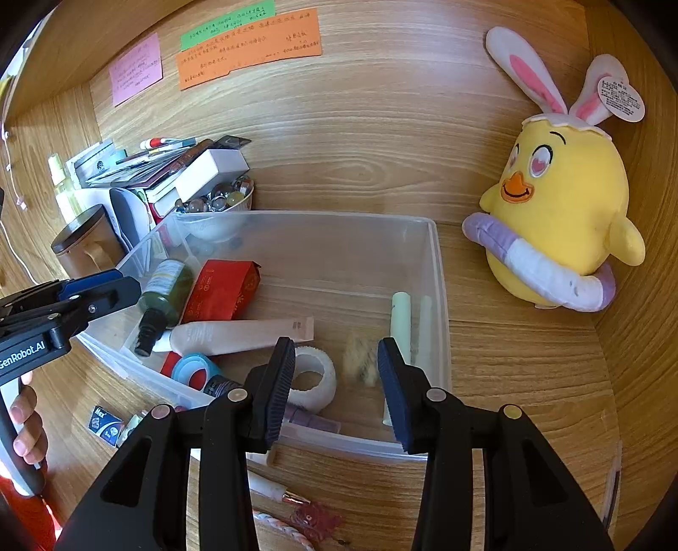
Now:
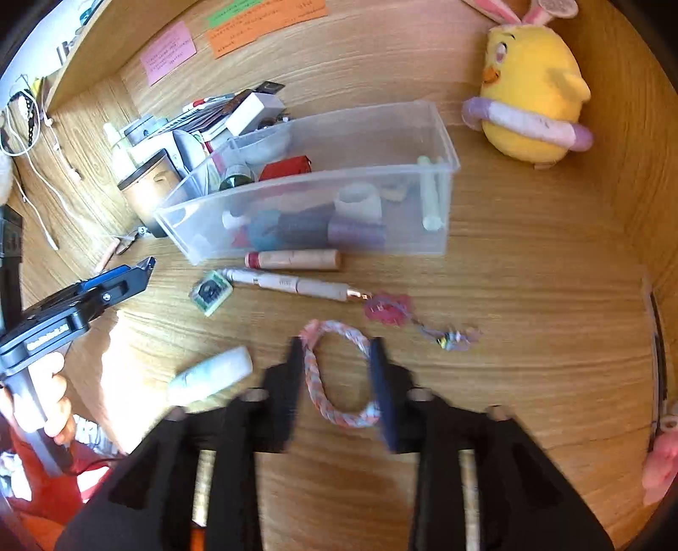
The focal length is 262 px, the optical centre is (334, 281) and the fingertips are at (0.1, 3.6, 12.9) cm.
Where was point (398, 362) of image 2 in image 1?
out of view
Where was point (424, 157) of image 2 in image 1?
[404, 295]
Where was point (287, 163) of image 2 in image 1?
[232, 266]
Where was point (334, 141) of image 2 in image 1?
[297, 239]
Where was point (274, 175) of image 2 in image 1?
[214, 281]
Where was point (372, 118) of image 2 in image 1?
[350, 228]
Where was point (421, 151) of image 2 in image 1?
[404, 277]
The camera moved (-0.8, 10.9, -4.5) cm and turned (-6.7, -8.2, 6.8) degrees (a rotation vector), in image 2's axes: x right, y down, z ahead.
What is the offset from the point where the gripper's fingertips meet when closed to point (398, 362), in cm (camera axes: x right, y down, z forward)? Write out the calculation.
Match in image 1: out of view, so can't triangulate
Depth by eye ~ 14.0 cm
Right of the camera ~ 3.6 cm
Down from the camera ~ 4.6 cm
Offset = (right, down, depth) - fingertips = (3.6, 4.6, 14.0) - (0.1, 3.6, 12.9) = (3.5, 1.0, 1.1) cm
Would closing now pinch that exact spot? maybe
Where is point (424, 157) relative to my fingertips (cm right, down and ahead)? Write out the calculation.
Match in image 1: (404, 295)
Lens distortion: too large to triangulate
Depth by eye ~ 24.1 cm
Right of the camera ~ 9.5 cm
Down from the camera ~ -13.0 cm
Offset = (right, down, depth) - fingertips = (9.5, -13.0, 24.1) - (0.1, 3.6, 12.9) = (9.4, -16.6, 11.2) cm
Would closing now pinch that exact spot? no
